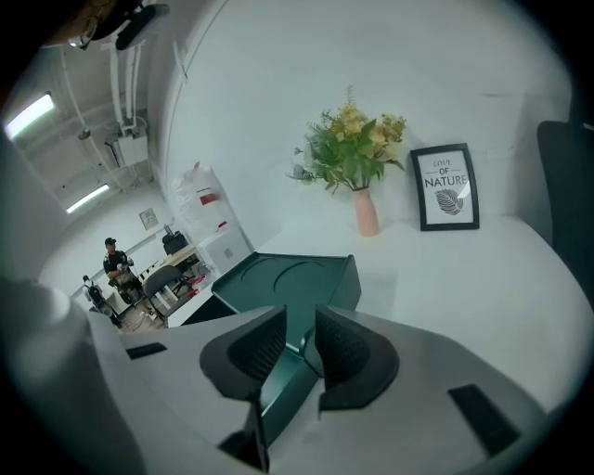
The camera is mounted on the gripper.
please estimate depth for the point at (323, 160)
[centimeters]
About 27.3 centimetres.
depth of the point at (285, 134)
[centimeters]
About 44.5 centimetres.
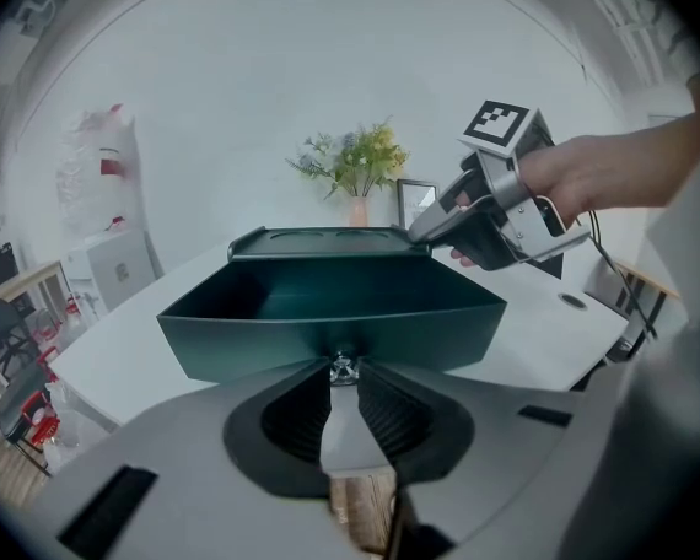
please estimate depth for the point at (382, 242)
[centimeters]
About 23.1 centimetres.
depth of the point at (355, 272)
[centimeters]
About 21.7 centimetres.
